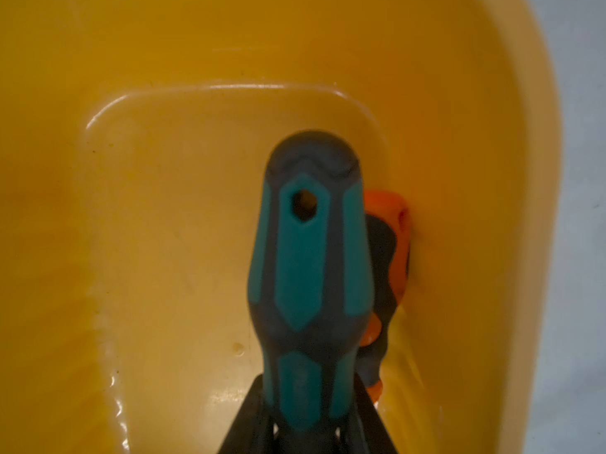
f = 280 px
Along the viewing direction, how far away is the orange screwdriver at (394, 247)? -> approx. 0.091 meters
Has pixel (196, 149) got more than 0.2 meters of space between it and the camera? -> no
How far away does pixel (128, 407) sit from the point where this was shot? -> approx. 0.141 meters
